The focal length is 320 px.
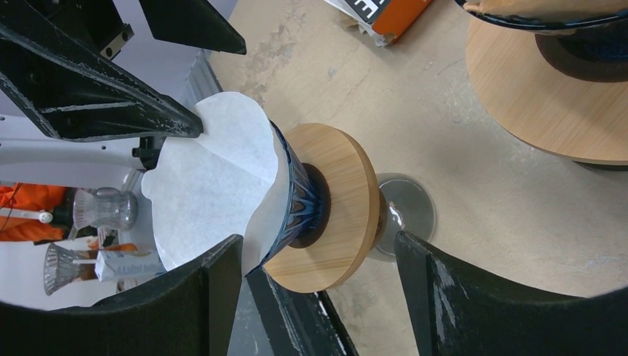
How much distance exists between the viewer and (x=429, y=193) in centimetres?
30.8

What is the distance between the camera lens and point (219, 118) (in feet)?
0.574

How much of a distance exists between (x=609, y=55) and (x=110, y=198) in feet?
2.794

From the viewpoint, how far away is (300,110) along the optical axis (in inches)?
17.21

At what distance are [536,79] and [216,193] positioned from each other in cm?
15.3

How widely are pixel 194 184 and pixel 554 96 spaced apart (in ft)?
0.563

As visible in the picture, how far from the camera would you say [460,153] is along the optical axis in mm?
290

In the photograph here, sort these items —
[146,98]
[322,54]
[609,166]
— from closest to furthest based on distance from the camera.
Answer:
1. [146,98]
2. [609,166]
3. [322,54]

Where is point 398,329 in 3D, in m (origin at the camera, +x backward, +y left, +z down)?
(-0.092, -0.023, 0.042)

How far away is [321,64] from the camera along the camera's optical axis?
41.1cm

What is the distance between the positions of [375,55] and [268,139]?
24.7 centimetres

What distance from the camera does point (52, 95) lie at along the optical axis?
167 mm

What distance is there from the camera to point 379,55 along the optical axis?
0.351 meters

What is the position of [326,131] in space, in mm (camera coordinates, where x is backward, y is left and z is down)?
(-210, -4, -33)

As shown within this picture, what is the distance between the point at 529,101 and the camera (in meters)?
0.132

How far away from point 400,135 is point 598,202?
0.169 meters

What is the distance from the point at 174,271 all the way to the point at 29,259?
174.6 centimetres

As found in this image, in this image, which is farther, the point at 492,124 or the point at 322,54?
the point at 322,54

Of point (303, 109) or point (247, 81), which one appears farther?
point (247, 81)

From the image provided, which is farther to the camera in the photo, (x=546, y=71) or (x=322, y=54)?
(x=322, y=54)

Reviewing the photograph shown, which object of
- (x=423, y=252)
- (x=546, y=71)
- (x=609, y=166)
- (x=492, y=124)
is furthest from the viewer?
(x=492, y=124)

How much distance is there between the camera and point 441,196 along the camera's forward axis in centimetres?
30.1

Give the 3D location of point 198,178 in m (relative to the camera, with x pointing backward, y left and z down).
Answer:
(-0.174, 0.066, -0.002)
